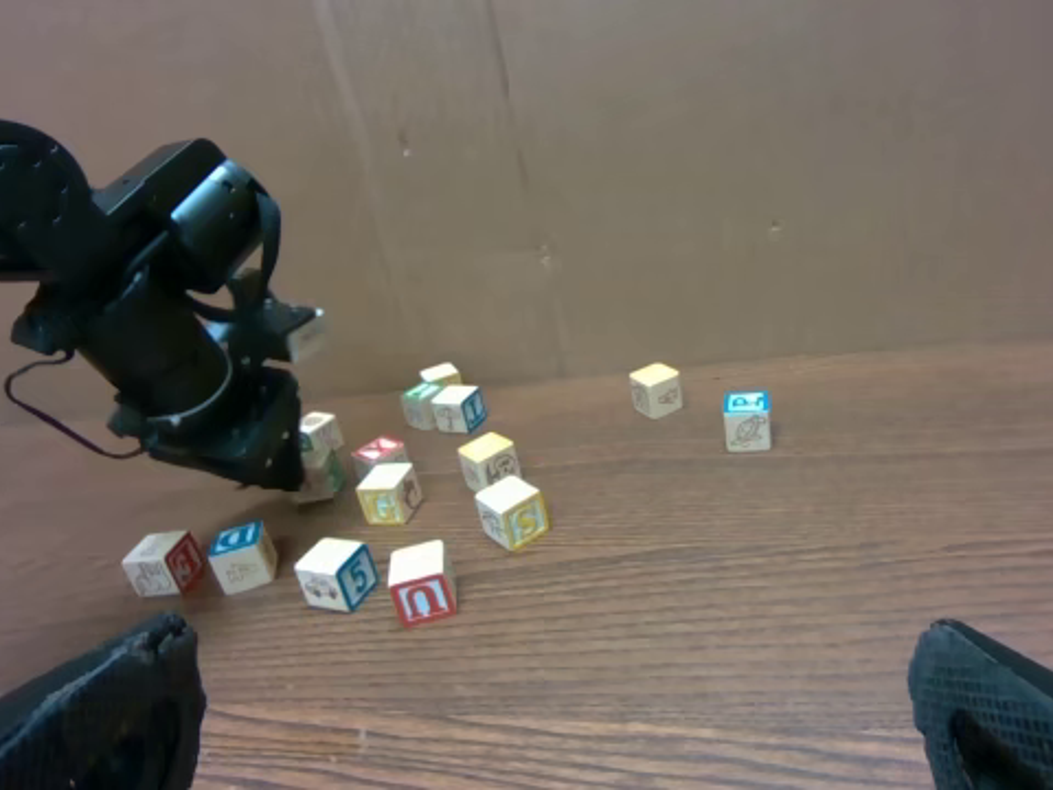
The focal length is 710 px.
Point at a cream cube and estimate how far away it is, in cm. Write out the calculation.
Position in the image: (514, 512)
Edge pixels: (482, 528), (543, 497)
Span in pixels = √((543 − 482)² + (528 − 497)²) = 68 px
Physical span ≈ 4.3 cm
Depth = focal length × physical span ÷ span in pixels = 710 × 4.3 ÷ 68 = 44.9 cm
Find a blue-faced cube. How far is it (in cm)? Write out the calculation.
Position in the image: (746, 404)
Edge pixels: (748, 391), (748, 450)
Span in pixels = 450 − 391 = 59 px
Physical span ≈ 4.0 cm
Depth = focal length × physical span ÷ span in pixels = 710 × 4.0 ÷ 59 = 48.1 cm
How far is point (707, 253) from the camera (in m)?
0.59
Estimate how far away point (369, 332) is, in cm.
68.9
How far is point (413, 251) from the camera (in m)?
0.64
